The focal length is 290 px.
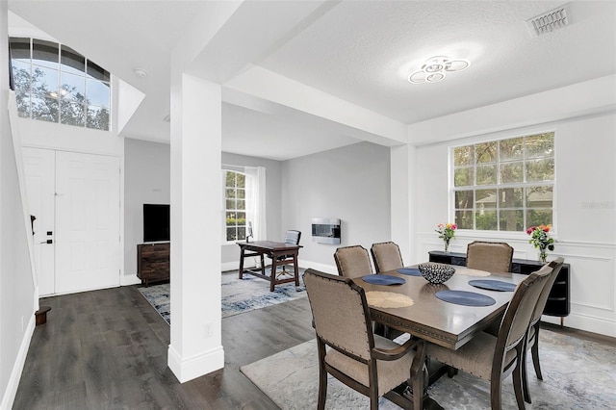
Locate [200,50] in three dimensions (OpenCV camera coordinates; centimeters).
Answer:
(-75, -108, 202)

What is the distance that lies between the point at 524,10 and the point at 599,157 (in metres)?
2.28

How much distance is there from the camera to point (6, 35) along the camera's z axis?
2.33 meters

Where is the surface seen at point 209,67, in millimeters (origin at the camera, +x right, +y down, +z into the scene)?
(-767, -1066, 2244)

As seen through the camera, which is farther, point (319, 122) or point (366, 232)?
point (366, 232)

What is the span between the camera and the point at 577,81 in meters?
3.11

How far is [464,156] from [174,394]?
4606mm

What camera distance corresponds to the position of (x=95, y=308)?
3.99 metres

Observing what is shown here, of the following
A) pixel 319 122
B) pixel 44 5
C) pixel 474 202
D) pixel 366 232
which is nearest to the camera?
pixel 44 5

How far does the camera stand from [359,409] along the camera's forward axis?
76.8 inches

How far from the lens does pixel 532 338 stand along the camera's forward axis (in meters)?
2.22

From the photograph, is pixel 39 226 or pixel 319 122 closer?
pixel 319 122

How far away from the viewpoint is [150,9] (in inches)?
78.8

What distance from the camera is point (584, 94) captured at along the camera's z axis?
10.2ft

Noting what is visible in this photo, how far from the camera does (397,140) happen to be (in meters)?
4.47

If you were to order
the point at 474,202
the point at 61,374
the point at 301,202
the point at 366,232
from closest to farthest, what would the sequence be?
1. the point at 61,374
2. the point at 474,202
3. the point at 366,232
4. the point at 301,202

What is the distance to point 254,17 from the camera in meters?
1.67

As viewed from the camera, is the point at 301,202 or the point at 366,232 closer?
the point at 366,232

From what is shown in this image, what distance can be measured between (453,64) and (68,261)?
238 inches

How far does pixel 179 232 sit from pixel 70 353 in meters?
1.74

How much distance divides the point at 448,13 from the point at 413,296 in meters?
2.01

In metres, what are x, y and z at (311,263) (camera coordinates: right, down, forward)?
(0.08, 1.35, 6.69)

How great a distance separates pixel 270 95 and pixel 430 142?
112 inches
